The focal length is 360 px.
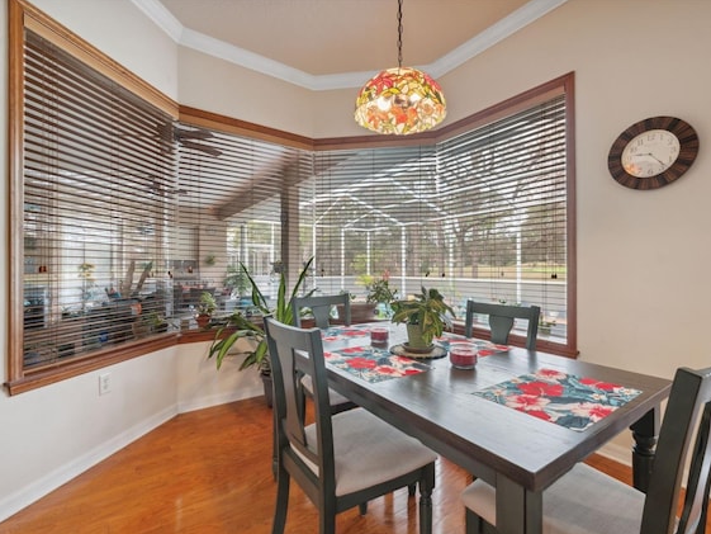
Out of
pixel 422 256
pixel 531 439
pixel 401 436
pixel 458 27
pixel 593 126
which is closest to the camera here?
pixel 531 439

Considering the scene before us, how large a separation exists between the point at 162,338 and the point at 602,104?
10.6ft

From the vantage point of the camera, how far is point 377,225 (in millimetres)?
3350

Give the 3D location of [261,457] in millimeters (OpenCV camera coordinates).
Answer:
(-556, 1131, 2167)

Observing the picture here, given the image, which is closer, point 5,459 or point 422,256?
point 5,459

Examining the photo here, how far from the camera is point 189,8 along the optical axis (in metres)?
2.47

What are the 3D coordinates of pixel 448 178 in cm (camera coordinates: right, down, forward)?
(81, -78, 314)

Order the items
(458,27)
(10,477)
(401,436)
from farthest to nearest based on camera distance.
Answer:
(458,27)
(10,477)
(401,436)

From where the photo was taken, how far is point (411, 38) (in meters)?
2.76

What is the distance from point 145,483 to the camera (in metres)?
1.93

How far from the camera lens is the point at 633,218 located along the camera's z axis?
1.97 meters

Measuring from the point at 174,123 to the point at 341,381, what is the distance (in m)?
2.44

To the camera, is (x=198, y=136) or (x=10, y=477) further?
(x=198, y=136)

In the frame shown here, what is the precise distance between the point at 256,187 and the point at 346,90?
4.04ft

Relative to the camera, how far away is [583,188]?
85.8 inches

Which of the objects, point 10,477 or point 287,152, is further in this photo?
point 287,152

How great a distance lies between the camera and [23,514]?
1.71 m

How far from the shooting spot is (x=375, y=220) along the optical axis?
3.35m

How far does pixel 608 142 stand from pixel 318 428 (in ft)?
7.25

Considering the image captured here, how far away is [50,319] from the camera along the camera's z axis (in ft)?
6.35

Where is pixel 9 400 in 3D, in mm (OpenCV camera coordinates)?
(-1596, 614, 1713)

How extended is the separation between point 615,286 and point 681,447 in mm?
1580

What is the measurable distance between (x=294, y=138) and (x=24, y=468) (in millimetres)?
2816
